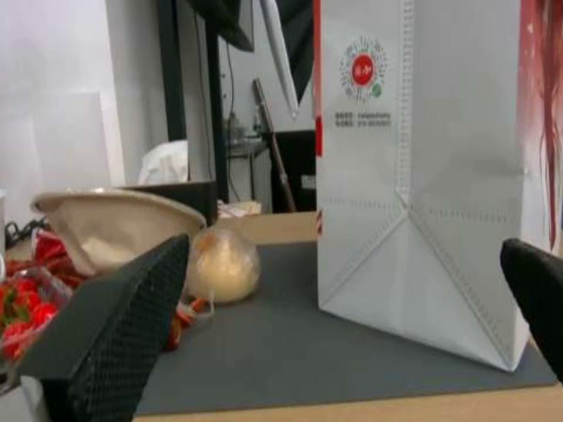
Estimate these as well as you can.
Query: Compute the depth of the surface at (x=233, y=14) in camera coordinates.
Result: 1.255 meters.
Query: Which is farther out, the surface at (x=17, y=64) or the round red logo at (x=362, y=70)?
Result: The surface at (x=17, y=64), by depth.
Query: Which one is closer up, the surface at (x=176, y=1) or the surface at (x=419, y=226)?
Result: The surface at (x=419, y=226).
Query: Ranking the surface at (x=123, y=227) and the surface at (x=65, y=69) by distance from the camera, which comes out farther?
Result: Probably the surface at (x=65, y=69).
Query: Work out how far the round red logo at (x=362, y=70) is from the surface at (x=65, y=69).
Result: I get 0.749 meters.
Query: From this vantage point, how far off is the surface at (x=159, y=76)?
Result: The surface at (x=159, y=76) sits about 1.041 meters away.
